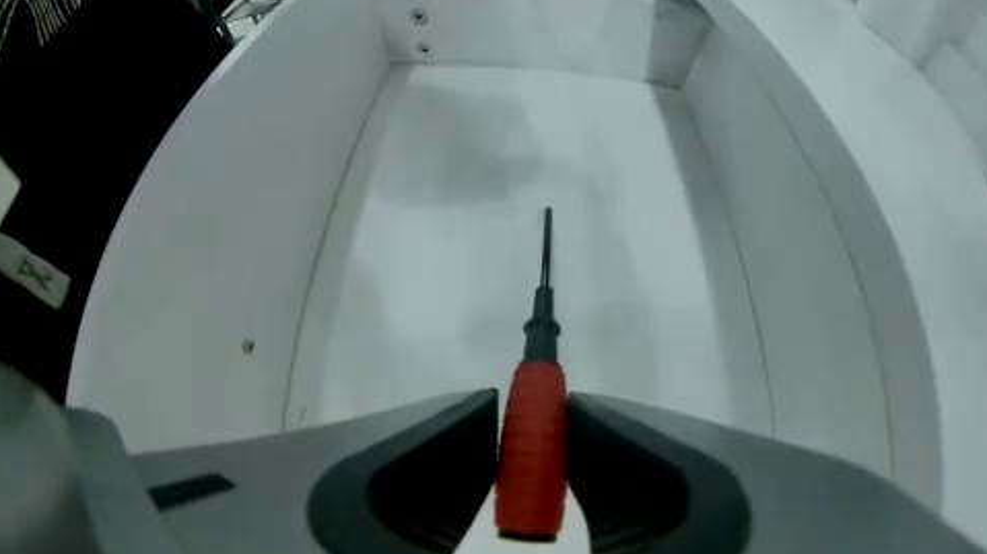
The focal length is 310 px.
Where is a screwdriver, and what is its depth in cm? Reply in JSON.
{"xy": [536, 423], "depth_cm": 10.5}
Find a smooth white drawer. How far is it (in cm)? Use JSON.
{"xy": [409, 27], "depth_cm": 22.7}
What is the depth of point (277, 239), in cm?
13.4
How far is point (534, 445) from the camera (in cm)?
10.1
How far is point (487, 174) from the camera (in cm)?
21.0
